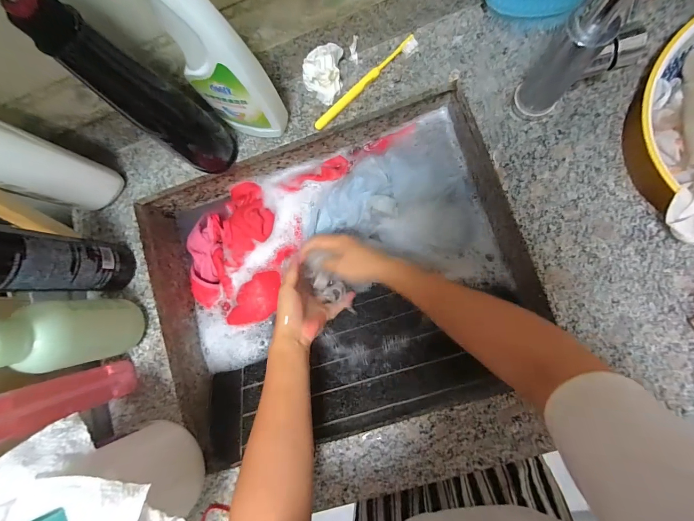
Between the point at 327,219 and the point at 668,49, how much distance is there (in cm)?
46.1

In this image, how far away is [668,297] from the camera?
345 millimetres

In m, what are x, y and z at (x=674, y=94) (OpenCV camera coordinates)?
(0.410, -0.208, 0.377)

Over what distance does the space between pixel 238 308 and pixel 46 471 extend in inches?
10.78

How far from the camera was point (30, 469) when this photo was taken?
0.260 m

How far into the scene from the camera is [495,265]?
45.4 cm

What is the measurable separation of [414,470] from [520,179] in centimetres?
38.2

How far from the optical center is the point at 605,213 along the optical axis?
0.362 metres

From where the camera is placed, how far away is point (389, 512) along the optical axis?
46.2cm

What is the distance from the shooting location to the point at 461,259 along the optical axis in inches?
18.54

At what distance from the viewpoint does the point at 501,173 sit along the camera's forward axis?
0.380m

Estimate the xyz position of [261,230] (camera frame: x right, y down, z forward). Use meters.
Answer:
(-0.140, -0.049, 0.489)

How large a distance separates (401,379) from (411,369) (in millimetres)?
19

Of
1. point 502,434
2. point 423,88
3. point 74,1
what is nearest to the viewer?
point 74,1

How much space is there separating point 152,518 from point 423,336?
0.355m

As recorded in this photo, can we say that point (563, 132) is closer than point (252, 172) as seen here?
Yes

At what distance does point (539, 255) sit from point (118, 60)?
1.607 feet

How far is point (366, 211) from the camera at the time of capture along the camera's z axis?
47.9cm

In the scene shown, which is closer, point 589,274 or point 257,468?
point 257,468

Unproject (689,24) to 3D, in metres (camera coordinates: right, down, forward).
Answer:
(0.386, -0.265, 0.339)

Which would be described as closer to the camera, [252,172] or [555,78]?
[555,78]

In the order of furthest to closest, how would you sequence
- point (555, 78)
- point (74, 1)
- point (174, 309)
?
point (174, 309) > point (555, 78) > point (74, 1)

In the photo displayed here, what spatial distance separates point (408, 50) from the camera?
0.408 metres
